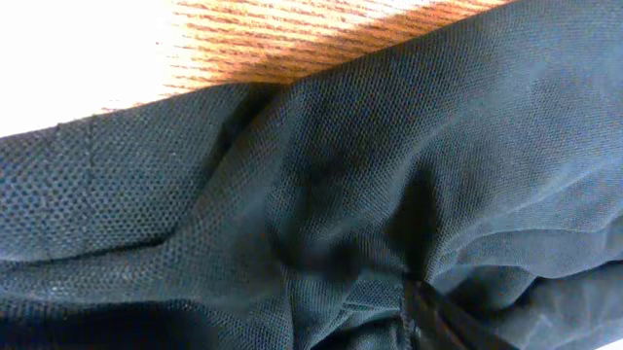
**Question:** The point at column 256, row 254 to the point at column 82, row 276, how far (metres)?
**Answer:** Roughly 0.041 metres

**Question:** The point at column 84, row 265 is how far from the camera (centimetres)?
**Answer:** Roughly 7.2 centimetres

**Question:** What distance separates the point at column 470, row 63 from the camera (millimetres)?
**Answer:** Roughly 87 millimetres

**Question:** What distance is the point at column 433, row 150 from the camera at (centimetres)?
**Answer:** Roughly 9.7 centimetres

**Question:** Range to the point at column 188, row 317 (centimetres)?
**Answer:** Roughly 7.2 centimetres

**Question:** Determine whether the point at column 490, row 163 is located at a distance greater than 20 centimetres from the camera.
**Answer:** No

